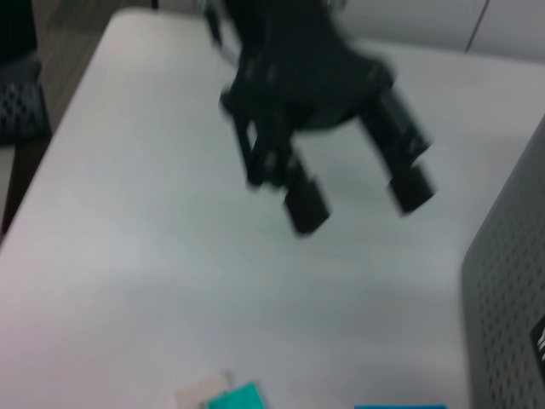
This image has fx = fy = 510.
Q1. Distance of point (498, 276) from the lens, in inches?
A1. Roughly 13 inches from the viewpoint.

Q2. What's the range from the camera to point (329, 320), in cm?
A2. That's 36 centimeters.

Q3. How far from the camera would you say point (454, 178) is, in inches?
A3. The camera is 18 inches from point (454, 178).

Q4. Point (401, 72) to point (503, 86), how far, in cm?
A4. roughly 11 centimeters

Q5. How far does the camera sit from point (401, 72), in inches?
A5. Point (401, 72) sits about 22 inches away.

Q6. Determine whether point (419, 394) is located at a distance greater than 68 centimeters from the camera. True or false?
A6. False.

